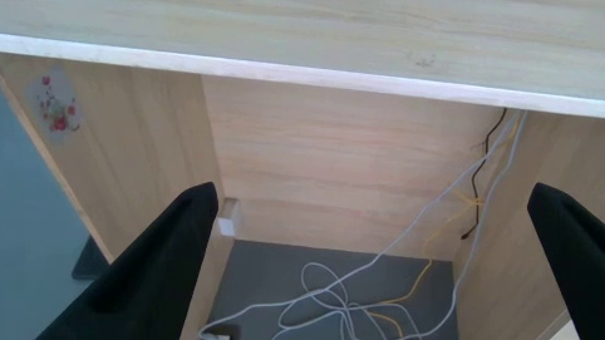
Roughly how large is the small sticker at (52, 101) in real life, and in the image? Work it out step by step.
Physical span ≈ 7.5 cm
Edges: (41, 75), (67, 134)
Span in the image = √((67 − 41)² + (134 − 75)²) = 64 px
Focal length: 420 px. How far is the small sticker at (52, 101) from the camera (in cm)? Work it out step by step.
Depth = focal length × physical span / span in the image = 420 × 7.5 / 64 = 49.2 cm
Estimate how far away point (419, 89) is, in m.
0.374
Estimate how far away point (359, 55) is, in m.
0.393
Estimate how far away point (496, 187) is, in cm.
104.1
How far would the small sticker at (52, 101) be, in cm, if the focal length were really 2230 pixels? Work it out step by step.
Depth = focal length × physical span / span in the image = 2230 × 7.5 / 64 = 261.3 cm
